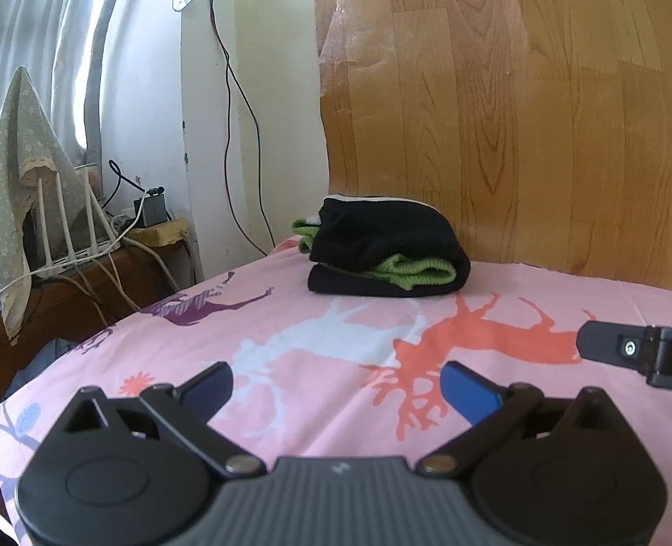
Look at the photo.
Q1. Find a pink deer-print sheet and give the pixel.
A1. (x=315, y=352)

Q2. How far away from the viewer does pixel (x=195, y=230) sit? Give it in centimeters.
A2. 57.3

Q3. Point to the wood-pattern panel.
A3. (x=511, y=116)

